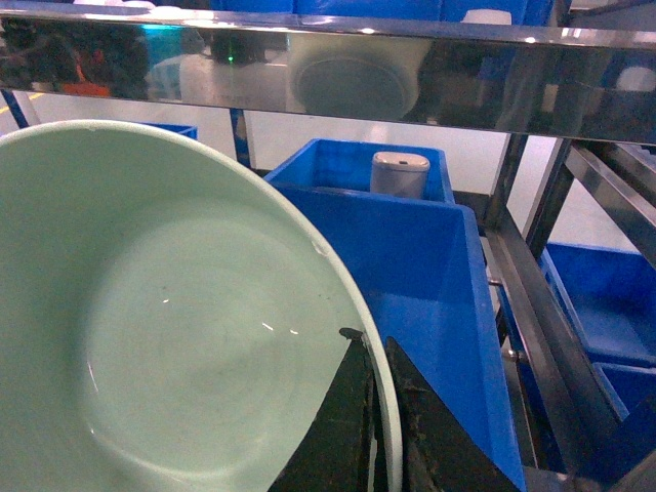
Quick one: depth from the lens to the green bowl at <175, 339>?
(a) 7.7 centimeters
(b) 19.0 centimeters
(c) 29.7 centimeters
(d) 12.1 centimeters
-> d
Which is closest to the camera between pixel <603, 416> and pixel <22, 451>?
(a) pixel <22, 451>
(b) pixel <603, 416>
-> a
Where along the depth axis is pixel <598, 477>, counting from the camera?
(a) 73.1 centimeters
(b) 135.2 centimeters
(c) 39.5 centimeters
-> c
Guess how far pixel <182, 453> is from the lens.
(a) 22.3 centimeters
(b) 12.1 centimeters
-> b
